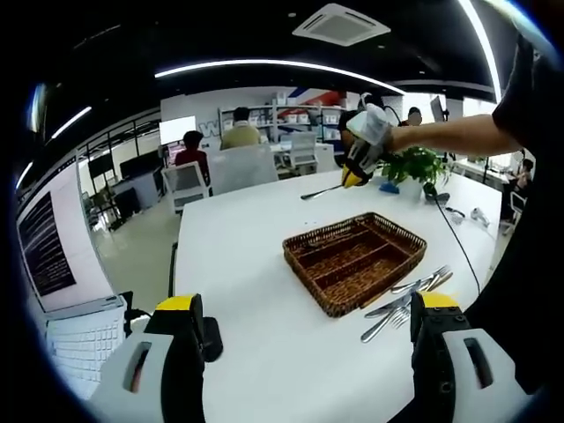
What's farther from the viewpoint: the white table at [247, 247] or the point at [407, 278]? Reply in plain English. Seen from the camera, of the white table at [247, 247] and the point at [407, 278] the further one is the white table at [247, 247].
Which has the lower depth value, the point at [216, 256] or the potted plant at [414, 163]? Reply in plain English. Of the potted plant at [414, 163] and the point at [216, 256], the one nearer the lens is the point at [216, 256].
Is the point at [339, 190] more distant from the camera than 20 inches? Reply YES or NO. YES
